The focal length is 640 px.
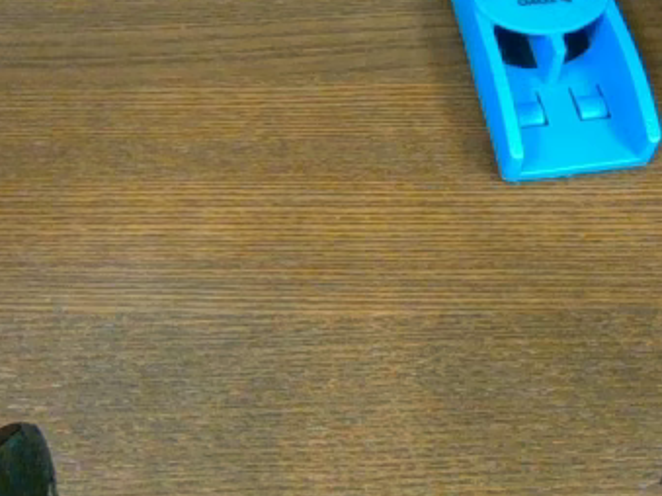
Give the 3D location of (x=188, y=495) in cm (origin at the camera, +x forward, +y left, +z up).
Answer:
(18.2, 4.0, -6.9)

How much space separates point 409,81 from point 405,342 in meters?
0.10

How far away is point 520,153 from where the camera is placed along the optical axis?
20.4cm

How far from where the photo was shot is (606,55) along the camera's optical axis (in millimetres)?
217

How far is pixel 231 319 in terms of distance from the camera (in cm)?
20.5

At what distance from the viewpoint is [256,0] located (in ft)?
0.89

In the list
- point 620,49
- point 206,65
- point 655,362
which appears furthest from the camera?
point 206,65

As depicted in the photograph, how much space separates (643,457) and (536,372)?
37mm

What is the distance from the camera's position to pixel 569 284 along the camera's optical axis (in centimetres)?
20.0

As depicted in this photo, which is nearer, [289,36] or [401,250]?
[401,250]

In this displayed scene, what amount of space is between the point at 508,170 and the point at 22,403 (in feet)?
0.56

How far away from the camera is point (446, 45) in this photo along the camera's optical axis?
25.0 centimetres

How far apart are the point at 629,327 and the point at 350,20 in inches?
6.36

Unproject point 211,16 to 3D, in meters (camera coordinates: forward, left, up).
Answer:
(0.268, 0.050, 0.098)

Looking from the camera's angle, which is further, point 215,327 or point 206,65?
point 206,65

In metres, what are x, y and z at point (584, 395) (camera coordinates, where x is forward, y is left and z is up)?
(0.184, -0.075, -0.043)

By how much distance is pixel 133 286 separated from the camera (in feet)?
0.70

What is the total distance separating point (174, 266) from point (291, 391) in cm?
5.9

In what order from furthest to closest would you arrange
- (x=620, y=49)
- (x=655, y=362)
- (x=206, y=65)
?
(x=206, y=65) > (x=620, y=49) > (x=655, y=362)

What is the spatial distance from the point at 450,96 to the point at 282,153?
0.07 metres

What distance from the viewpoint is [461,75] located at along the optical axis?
0.24 meters

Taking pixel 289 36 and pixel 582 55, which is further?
pixel 289 36

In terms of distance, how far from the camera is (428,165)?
22.5 cm
